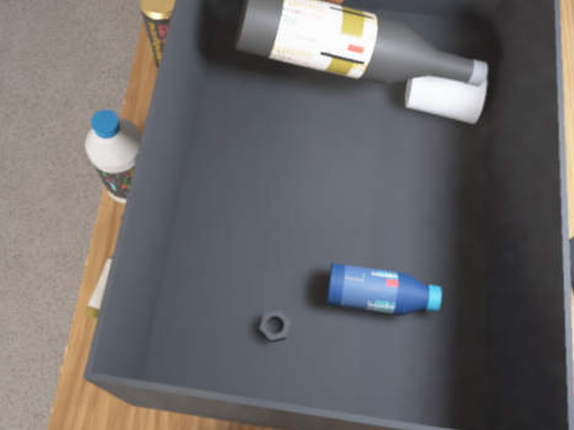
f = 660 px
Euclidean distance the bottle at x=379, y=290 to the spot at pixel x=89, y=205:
1291 mm.
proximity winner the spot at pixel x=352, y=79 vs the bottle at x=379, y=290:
The bottle at x=379, y=290.
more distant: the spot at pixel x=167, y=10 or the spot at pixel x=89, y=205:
The spot at pixel x=89, y=205.
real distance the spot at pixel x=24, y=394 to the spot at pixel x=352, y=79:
1243 mm.
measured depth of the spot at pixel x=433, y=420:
747 mm.
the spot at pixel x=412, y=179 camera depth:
858 mm.
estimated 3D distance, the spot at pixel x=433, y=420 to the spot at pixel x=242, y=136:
420 mm.
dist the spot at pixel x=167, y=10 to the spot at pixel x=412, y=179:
374 mm.
